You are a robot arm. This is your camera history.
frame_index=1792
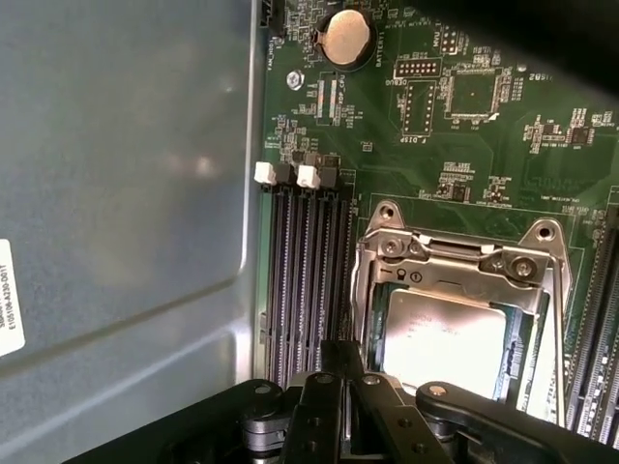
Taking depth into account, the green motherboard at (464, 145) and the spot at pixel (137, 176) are 11 centimetres apart.
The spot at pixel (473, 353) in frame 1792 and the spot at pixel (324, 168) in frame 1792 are 9 centimetres apart.
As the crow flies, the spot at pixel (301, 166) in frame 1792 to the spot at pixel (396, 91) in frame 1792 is 5 centimetres.
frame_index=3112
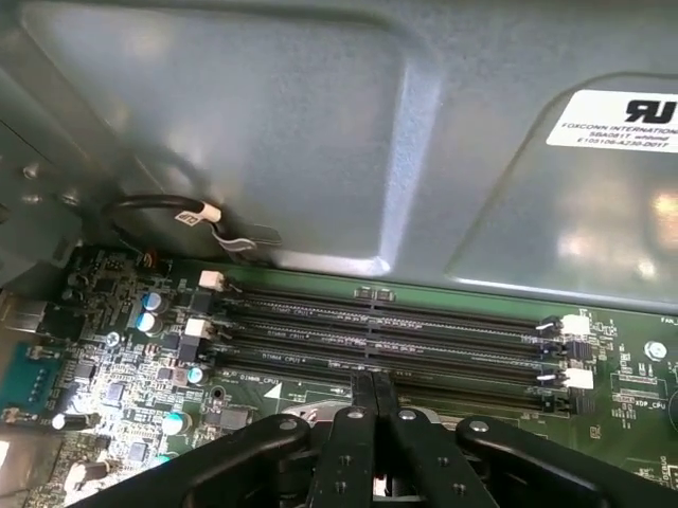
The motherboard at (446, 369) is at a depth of 17 centimetres.
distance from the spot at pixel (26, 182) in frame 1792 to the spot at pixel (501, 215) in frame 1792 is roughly 15 centimetres
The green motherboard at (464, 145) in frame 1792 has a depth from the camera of 14 centimetres.
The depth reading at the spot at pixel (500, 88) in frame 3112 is 8 centimetres.
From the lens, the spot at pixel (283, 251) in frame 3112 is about 18 centimetres away.
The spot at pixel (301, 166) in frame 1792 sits 15 centimetres from the camera.
